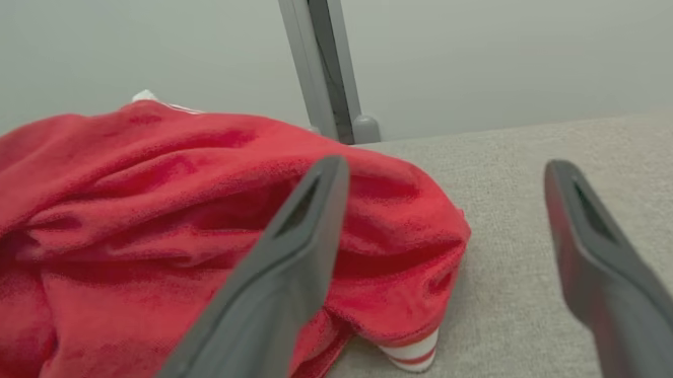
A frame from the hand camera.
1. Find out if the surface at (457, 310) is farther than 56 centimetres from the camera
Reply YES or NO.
NO
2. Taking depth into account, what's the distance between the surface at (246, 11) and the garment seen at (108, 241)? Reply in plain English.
Best guess: 58.8 centimetres.
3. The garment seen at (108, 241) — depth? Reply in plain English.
Close to 16.7 centimetres.
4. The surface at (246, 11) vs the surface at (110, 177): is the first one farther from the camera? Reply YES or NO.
YES
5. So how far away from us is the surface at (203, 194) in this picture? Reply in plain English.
The surface at (203, 194) sits about 17.2 centimetres away.
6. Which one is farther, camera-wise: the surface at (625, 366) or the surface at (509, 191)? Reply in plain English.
Probably the surface at (509, 191).
